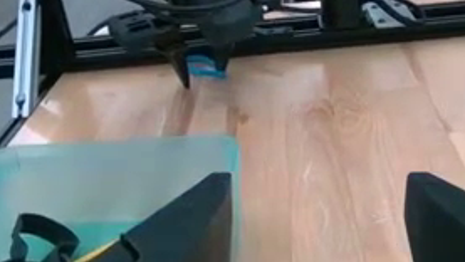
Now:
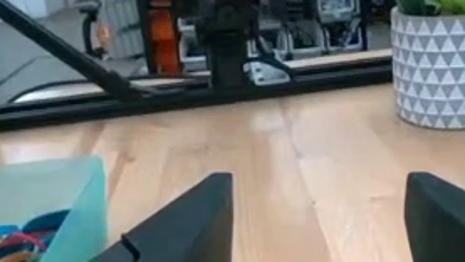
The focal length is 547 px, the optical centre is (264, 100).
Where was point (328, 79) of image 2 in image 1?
[460, 23]
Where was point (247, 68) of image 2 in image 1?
[365, 7]
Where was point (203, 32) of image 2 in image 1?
out of view
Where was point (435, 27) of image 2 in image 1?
out of view
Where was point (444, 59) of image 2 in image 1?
out of view
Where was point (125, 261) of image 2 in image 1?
on the gripper
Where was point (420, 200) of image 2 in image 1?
on the gripper
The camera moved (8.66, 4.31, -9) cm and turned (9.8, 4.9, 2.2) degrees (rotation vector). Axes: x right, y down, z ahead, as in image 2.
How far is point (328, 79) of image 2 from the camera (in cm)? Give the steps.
In image 1: (460, 23)
Lens distortion: small
Corrected for the turn = (460, 23) rotated by (-9.8, -4.9, -2.2) degrees = (406, 112)
Disparity in x = 406 - 328 = 78 px
Pixels from centre = 406 - 264 = 142 px
Depth = (focal length · move right - pixels from centre · move ahead) / disparity = (547 · 8.66 - 142 · (-9)) / 78 = (4737.02 - (-1278)) / 78 = 6015.02 / 78 = 77.1 cm
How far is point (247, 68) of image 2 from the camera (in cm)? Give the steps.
In image 1: (365, 7)
Lens distortion: small
Corrected for the turn = (365, 7) rotated by (-9.8, -4.9, -2.2) degrees = (314, 99)
Disparity in x = 314 - 247 = 67 px
Pixels from centre = 314 - 264 = 50 px
Depth = (focal length · move right - pixels from centre · move ahead) / disparity = (547 · 8.66 - 50 · (-9)) / 67 = (4737.02 - (-450)) / 67 = 5187.02 / 67 = 77.4 cm
